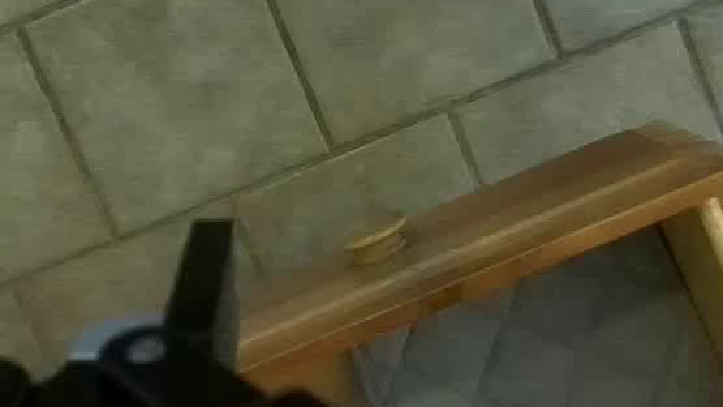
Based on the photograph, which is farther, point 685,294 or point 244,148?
point 244,148

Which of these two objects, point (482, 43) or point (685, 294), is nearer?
point (685, 294)

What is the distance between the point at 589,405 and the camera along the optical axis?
61.4 centimetres

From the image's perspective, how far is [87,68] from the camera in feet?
3.900

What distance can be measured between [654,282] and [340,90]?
2.166ft

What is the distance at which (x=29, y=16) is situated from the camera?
1172mm

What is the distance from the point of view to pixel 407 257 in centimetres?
52.9

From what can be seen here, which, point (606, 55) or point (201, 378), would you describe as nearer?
point (201, 378)

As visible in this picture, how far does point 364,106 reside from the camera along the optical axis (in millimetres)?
1201

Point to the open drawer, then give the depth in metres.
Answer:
[521, 232], 0.499 metres

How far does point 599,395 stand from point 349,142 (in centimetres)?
65.1

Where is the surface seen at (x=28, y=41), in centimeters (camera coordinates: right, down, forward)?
(-42.2, -20.5, 118.0)

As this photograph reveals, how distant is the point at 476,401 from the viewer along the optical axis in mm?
611

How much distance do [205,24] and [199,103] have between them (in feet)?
0.331

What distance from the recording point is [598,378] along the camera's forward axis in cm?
61.1

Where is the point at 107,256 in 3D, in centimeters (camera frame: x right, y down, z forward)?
(-33.3, 6.8, 124.5)

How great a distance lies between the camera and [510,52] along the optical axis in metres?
1.188

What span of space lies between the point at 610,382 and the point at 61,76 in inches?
32.82
